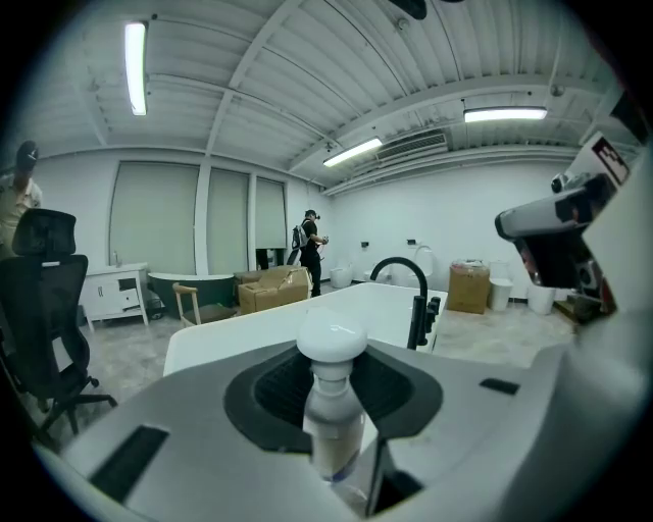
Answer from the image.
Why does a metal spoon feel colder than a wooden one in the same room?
Metal conducts heat away from your hand faster than wood does.
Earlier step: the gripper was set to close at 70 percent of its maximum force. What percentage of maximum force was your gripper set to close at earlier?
70 percent
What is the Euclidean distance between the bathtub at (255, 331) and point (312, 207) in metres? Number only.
3.58
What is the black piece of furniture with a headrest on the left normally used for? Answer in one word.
Sitting
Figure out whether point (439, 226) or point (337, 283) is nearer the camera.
point (439, 226)
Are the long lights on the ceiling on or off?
Switched on
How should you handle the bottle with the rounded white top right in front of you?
Grip it gently and keep it upright
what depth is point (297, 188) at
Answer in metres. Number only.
3.47
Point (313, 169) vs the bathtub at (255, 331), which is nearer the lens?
bathtub at (255, 331)
